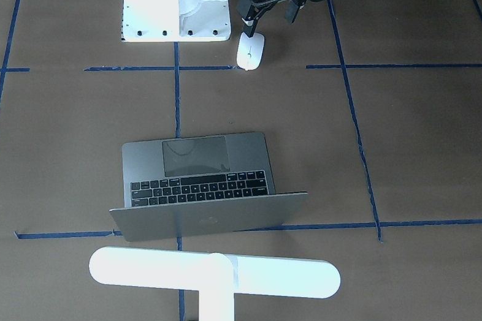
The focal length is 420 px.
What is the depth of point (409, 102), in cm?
98.6
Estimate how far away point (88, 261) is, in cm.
46.3
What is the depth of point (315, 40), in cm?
105.8
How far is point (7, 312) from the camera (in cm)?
75.8
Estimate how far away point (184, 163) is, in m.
0.88
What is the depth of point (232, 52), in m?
1.02
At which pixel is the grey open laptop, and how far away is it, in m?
(157, 195), 0.852 m
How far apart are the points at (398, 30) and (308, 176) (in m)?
0.49
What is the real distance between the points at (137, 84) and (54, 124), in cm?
20.5
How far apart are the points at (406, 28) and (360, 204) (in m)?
0.52
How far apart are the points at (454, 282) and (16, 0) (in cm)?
118.1
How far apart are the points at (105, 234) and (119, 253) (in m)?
0.37
